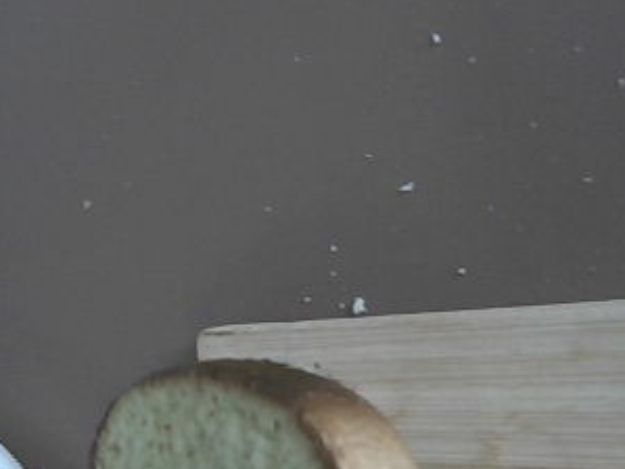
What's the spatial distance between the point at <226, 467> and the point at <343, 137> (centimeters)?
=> About 12.8 cm, straight-line.
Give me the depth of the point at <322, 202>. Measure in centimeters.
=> It's roughly 28.3 cm from the lens.
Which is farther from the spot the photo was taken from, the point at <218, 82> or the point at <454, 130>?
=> The point at <218, 82> lies farther out.
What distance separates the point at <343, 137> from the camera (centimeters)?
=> It's roughly 28.0 cm from the lens.
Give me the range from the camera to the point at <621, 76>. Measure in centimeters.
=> 23.9 cm.
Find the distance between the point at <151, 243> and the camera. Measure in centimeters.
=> It's roughly 31.6 cm from the lens.
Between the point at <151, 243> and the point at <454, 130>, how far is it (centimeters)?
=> I get 11.0 cm.
